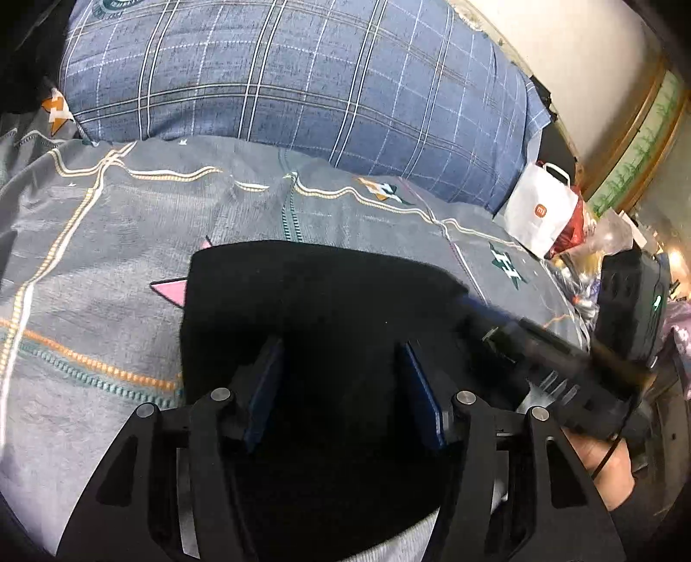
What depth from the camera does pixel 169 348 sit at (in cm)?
12.0

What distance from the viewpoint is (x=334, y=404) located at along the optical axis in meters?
0.112

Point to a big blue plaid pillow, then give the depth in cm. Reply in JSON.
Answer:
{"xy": [302, 78], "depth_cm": 30.1}

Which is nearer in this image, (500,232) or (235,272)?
(235,272)

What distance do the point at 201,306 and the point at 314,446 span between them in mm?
88

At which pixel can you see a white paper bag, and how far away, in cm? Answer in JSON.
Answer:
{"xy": [540, 212], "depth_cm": 53.5}

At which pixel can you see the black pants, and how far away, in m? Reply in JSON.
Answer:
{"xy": [324, 294], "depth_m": 0.149}

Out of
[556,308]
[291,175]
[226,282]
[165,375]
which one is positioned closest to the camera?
[165,375]

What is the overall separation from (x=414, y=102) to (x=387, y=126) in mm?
77

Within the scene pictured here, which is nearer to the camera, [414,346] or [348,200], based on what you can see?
[414,346]

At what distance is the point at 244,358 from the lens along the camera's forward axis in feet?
0.377

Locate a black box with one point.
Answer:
[626, 298]

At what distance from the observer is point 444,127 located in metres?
0.440

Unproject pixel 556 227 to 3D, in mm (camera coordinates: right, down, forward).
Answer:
(555, -145, 516)

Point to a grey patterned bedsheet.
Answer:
[108, 242]

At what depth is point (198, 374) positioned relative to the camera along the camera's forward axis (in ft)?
0.339

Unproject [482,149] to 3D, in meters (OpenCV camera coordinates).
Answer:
(0.329, -0.312, 0.508)

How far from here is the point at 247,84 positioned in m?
0.275

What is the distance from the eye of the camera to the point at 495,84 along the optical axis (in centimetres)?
42.2

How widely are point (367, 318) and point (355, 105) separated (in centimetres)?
36.9

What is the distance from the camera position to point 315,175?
312 mm

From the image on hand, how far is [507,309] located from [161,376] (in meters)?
0.373
